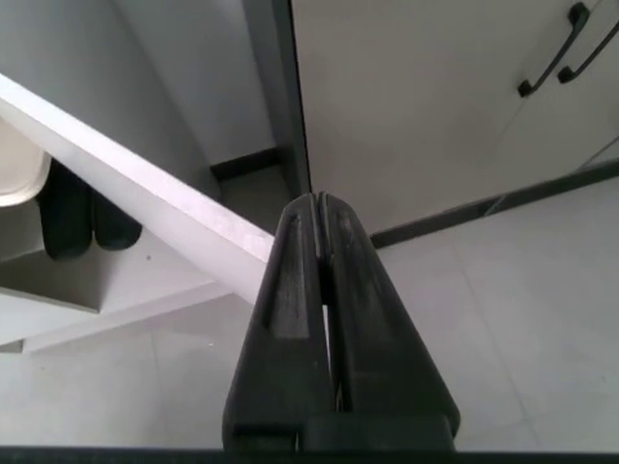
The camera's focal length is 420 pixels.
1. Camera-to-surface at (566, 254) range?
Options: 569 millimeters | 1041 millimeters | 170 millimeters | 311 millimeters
1041 millimeters
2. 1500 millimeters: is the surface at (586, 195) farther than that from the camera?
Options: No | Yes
No
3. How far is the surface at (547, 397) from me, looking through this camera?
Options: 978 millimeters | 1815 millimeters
978 millimeters
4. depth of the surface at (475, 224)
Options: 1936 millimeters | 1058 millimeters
1058 millimeters
